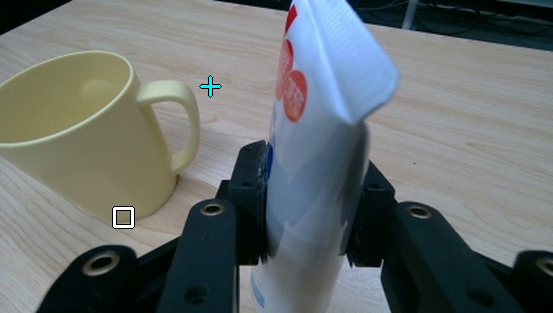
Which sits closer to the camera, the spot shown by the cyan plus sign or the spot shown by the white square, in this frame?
the spot shown by the white square
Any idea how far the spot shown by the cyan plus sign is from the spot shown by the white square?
6.7in
